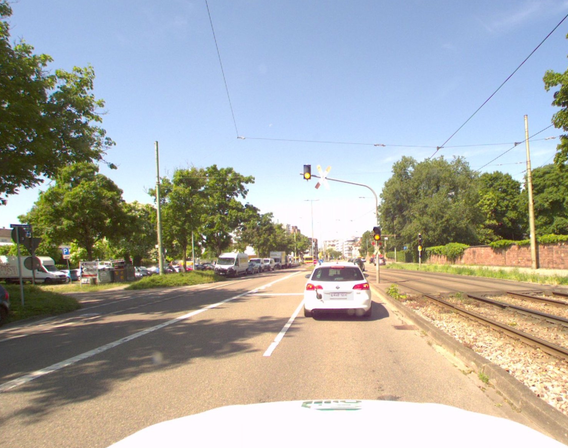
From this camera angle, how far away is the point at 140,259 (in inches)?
2875

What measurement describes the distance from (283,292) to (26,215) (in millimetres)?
23363

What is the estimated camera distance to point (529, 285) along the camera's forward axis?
14348 millimetres

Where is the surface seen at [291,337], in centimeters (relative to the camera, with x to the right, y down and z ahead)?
(17, 223, 722)

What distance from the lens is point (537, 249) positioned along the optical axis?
24704 millimetres

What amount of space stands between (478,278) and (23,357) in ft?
67.6

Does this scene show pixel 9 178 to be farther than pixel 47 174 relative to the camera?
No

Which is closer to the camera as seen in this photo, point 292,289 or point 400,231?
point 292,289

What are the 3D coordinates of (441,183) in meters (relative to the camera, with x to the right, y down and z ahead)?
(24.99, -6.27, 56.70)

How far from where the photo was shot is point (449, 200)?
55239 mm

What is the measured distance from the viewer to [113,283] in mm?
34262

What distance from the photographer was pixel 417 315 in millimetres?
8521

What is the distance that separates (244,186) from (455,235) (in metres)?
33.7

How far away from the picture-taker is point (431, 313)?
32.0 feet

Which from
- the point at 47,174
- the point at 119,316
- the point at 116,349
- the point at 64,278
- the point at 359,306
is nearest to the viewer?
the point at 116,349

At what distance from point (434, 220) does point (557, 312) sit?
5024cm

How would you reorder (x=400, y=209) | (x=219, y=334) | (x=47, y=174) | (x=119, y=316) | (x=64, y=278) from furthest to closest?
(x=400, y=209) → (x=64, y=278) → (x=47, y=174) → (x=119, y=316) → (x=219, y=334)

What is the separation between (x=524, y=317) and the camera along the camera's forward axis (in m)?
8.19

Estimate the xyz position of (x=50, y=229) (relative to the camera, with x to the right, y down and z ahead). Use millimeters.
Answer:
(-15896, 551, 27845)

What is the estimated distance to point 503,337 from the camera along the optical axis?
20.6 ft

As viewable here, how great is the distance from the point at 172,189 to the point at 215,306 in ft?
70.0

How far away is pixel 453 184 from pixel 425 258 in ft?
42.2

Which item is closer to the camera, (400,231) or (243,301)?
(243,301)
